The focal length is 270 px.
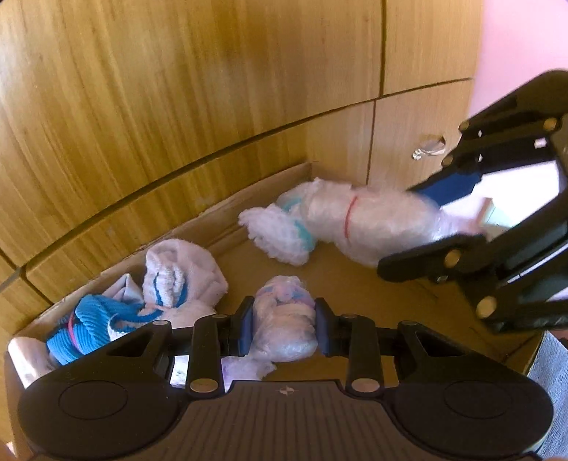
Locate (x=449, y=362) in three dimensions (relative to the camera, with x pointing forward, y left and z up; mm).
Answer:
(62, -49, -38)

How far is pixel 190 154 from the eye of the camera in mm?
149

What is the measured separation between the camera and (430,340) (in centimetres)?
7.8

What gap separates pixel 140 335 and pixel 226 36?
0.471ft

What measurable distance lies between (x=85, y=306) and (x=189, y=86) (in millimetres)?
138

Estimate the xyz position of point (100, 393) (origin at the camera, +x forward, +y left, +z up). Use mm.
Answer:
(47, 46, -40)

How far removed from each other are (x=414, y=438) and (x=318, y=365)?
104 mm

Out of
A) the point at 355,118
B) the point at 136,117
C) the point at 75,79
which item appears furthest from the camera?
the point at 355,118

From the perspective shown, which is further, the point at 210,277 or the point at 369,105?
the point at 369,105

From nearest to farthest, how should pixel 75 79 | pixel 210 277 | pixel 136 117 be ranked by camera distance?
pixel 75 79 → pixel 136 117 → pixel 210 277

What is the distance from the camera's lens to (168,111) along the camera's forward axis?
0.124m

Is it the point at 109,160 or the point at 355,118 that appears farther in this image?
the point at 355,118

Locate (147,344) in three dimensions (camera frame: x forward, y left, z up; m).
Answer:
(0.073, 0.043, -0.035)

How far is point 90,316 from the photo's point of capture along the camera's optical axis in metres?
0.123

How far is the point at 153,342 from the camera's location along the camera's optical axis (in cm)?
7.5

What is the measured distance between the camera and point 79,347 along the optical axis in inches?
4.53

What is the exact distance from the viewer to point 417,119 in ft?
0.880

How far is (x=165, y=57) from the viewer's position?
0.344 feet

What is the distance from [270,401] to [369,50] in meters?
0.226

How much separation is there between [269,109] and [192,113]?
0.165 feet

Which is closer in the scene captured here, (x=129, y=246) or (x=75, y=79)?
(x=75, y=79)

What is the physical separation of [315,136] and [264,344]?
5.99 inches

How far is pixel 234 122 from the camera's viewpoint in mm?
153
